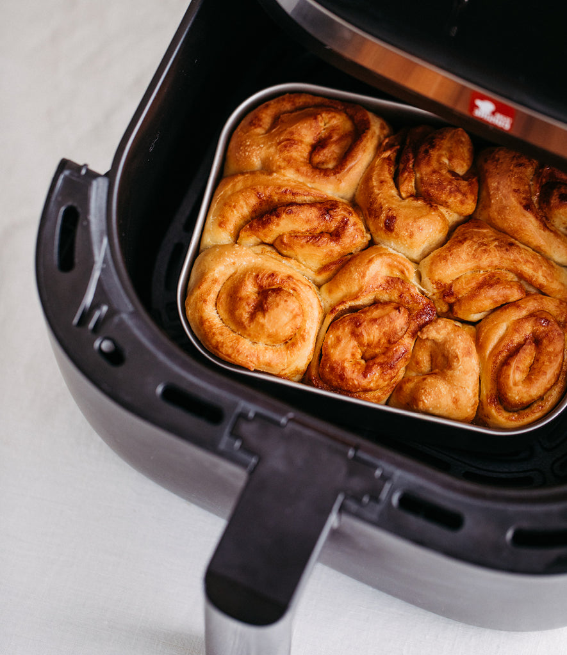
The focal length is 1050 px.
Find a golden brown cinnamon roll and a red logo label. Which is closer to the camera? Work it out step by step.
Golden brown cinnamon roll: pixel (285, 221), depth ≈ 45.5 cm
Red logo label: pixel (491, 111), depth ≈ 39.8 cm
Compare the depths: 39.8 < 45.5
Answer: red logo label
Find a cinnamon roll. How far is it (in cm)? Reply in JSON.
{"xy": [308, 141], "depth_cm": 47.2}
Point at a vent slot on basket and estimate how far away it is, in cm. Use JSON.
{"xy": [66, 238], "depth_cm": 40.8}
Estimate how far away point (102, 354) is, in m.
0.386
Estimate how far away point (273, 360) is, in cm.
44.0
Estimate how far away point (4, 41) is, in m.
0.596
